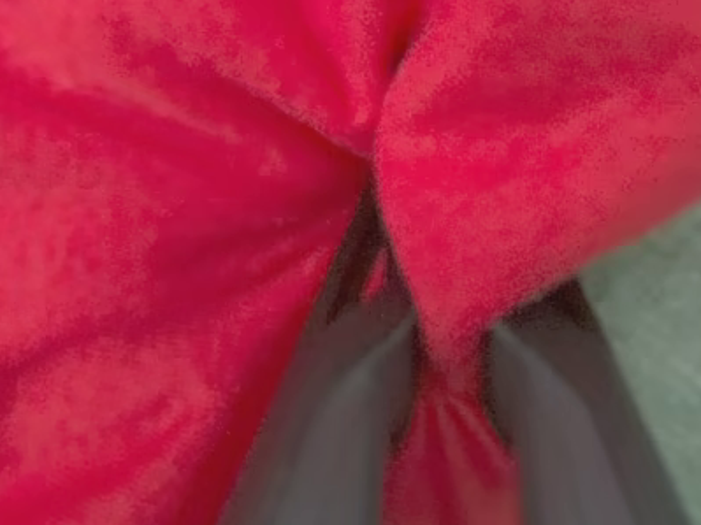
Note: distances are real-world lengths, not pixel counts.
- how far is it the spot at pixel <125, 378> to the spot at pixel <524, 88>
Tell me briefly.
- That's roughly 6.0 centimetres.
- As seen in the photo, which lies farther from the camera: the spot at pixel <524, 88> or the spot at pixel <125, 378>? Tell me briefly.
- The farther one is the spot at pixel <125, 378>.
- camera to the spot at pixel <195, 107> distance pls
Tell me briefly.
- Roughly 10.1 centimetres from the viewpoint.
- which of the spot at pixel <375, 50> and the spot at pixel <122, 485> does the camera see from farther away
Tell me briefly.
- The spot at pixel <122, 485>, it's more distant.
